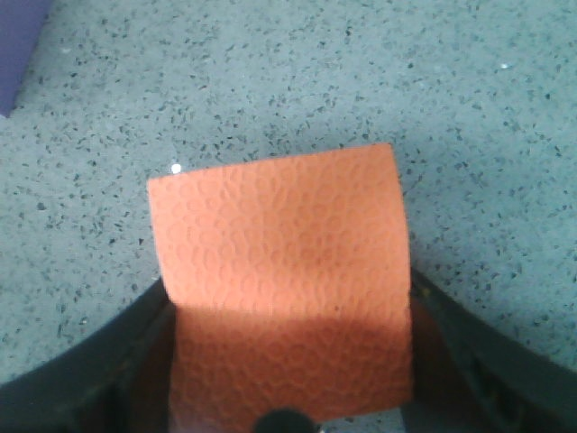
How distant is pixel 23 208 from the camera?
0.547ft

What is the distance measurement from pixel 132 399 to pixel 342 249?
51 millimetres

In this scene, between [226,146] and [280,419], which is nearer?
[280,419]

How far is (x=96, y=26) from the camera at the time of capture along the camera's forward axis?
7.34 inches

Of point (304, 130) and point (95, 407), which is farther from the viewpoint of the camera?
point (304, 130)

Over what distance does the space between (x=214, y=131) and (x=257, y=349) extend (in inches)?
3.95

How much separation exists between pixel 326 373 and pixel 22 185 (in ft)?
0.453

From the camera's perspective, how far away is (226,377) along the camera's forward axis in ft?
0.310

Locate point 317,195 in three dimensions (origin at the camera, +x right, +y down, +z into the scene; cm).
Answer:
(0.7, 0.0, 10.3)

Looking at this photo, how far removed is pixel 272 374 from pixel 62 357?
0.136 feet

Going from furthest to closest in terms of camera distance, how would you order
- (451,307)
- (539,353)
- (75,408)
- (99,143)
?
1. (99,143)
2. (539,353)
3. (451,307)
4. (75,408)

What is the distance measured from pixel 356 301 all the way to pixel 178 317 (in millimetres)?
39

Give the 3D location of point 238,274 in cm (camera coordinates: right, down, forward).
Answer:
(-1.1, 1.7, 9.8)

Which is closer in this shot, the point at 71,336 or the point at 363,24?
the point at 71,336

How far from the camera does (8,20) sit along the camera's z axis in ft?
0.545

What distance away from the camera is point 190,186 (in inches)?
4.07

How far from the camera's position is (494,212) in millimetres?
163

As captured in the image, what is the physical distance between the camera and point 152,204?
0.102 metres

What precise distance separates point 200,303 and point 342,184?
0.137 ft

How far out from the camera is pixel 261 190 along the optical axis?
0.339 feet

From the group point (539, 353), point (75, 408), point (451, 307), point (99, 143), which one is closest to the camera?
point (75, 408)

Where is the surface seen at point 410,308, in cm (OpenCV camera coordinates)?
(2.7, 2.5, 9.8)

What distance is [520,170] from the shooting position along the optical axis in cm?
16.7
